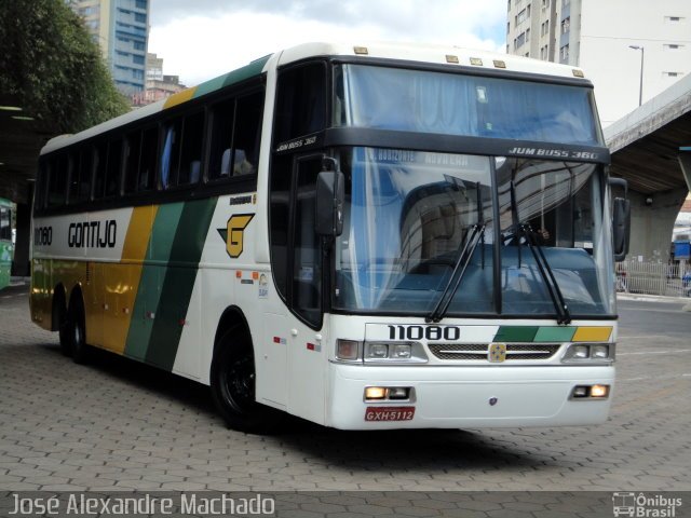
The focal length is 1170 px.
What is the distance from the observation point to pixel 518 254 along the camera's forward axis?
8789mm

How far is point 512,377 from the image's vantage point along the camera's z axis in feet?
28.4

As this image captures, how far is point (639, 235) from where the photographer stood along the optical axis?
69.3m

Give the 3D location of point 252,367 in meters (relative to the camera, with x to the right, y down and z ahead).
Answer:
(-0.82, 0.95, 10.23)

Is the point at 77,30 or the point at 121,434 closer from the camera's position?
the point at 121,434

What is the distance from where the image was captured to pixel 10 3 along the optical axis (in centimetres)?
2142

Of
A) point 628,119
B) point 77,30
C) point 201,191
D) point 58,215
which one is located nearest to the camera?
point 201,191

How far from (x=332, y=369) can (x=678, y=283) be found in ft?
168

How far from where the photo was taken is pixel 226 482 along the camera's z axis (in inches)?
315

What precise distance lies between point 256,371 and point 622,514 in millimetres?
3490

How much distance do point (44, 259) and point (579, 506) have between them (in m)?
12.3

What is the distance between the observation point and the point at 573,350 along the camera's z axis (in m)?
8.94

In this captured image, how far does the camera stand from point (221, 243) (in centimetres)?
1083

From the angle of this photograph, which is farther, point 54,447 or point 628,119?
point 628,119

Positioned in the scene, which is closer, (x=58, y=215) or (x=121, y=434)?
(x=121, y=434)

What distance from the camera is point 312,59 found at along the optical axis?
29.9 feet

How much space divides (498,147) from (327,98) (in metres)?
1.35

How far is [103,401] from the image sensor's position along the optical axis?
485 inches

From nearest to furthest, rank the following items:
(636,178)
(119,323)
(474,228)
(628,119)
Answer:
(474,228), (119,323), (628,119), (636,178)

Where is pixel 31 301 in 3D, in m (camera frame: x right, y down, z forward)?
(-5.07, 0.69, 18.92)

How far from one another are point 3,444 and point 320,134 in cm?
353

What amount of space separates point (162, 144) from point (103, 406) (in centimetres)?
295

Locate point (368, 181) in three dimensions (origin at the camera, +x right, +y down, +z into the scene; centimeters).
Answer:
(17, -56, 850)
